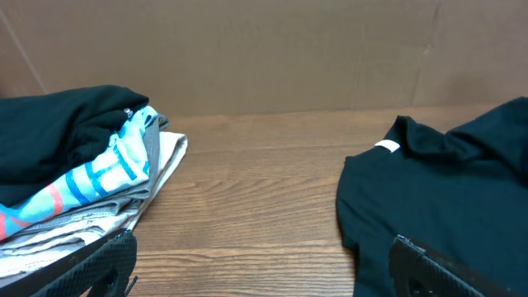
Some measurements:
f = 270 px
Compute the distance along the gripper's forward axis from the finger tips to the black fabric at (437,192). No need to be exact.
That'd be 0.23 m.
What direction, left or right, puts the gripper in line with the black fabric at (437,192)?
Right.
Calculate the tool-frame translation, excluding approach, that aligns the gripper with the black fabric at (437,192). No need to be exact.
Move the gripper 0.23 m right and 0.14 m down.
